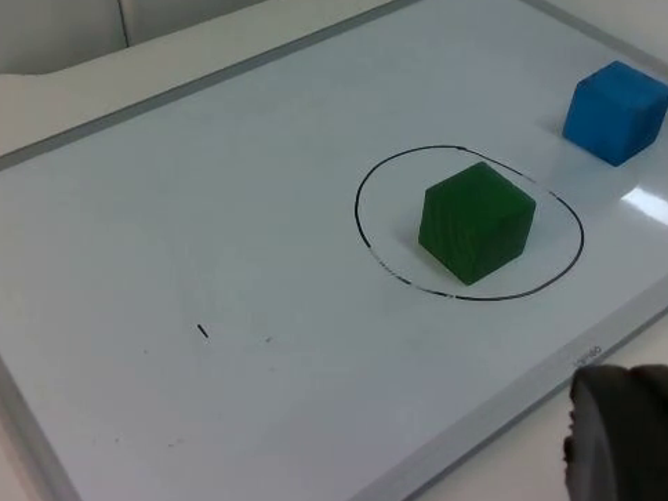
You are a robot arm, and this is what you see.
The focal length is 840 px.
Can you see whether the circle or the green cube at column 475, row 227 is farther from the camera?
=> circle
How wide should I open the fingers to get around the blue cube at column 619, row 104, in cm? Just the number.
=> 6.8
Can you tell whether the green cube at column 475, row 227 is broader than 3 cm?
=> Yes
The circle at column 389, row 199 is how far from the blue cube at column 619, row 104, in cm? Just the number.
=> 16.9
